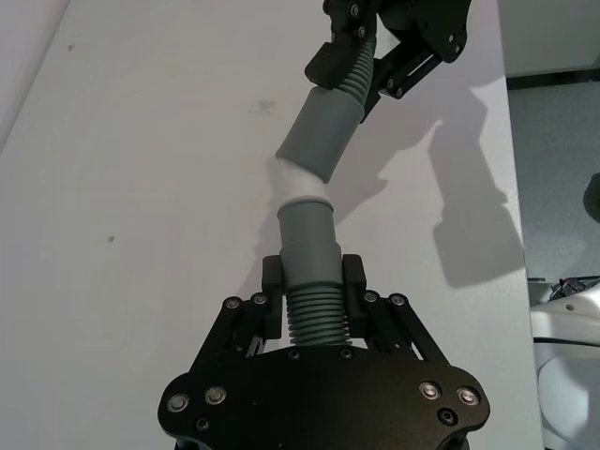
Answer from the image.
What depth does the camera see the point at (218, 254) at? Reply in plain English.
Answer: 30.6cm from the camera.
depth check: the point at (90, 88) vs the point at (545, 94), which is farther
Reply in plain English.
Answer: The point at (545, 94) is more distant.
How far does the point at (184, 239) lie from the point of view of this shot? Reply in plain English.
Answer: 31.7cm, roughly.
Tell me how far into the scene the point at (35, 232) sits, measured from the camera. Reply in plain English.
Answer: Looks like 34.2cm.
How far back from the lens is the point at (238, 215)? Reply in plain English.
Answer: Maybe 32.3cm.
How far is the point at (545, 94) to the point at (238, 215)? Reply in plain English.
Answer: Looks like 147.9cm.
